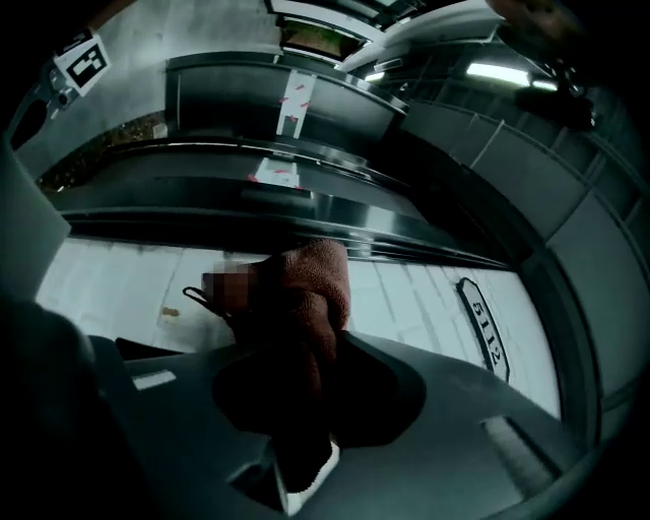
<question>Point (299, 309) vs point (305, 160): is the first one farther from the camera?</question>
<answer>no</answer>
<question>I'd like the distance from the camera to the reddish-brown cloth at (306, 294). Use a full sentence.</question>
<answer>Along the camera's viewing axis, the reddish-brown cloth at (306, 294) is 95 millimetres out.</answer>
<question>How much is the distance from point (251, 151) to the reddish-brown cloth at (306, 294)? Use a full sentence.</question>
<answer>As the crow flies, point (251, 151) to the reddish-brown cloth at (306, 294) is 1060 millimetres.</answer>
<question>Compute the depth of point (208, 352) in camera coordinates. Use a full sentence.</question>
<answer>From where the picture was taken, point (208, 352) is about 96 millimetres away.</answer>
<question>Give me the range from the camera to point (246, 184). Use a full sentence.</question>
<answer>The camera is separated from point (246, 184) by 182 millimetres.</answer>
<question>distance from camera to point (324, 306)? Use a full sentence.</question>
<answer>Relative to the camera, point (324, 306) sits at a depth of 96 millimetres.</answer>
